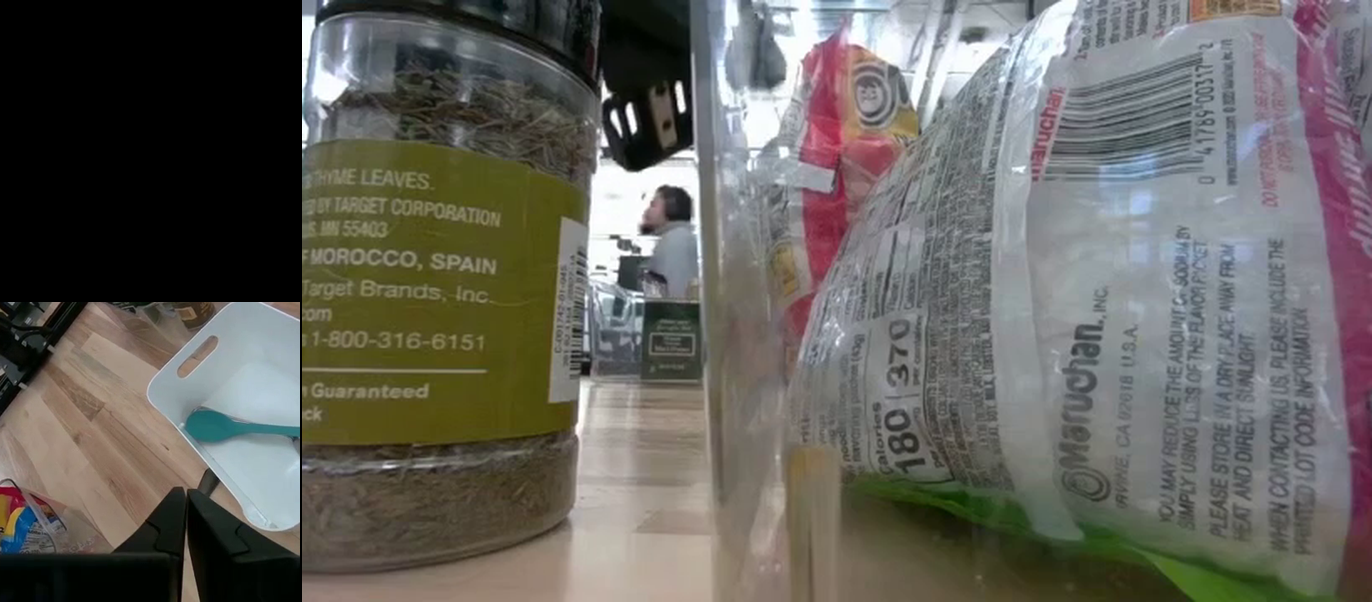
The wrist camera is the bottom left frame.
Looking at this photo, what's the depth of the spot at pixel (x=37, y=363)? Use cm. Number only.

62.7

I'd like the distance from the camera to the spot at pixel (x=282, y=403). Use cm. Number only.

28.1

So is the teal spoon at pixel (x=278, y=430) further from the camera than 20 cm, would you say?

Yes

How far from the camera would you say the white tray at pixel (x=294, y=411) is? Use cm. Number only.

27.0

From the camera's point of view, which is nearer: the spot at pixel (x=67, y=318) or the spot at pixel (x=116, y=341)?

spot at pixel (x=116, y=341)

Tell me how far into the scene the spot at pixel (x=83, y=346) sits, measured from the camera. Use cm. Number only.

56.2

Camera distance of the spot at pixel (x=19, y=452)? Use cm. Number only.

54.1

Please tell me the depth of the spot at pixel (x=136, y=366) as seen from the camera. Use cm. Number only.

44.2

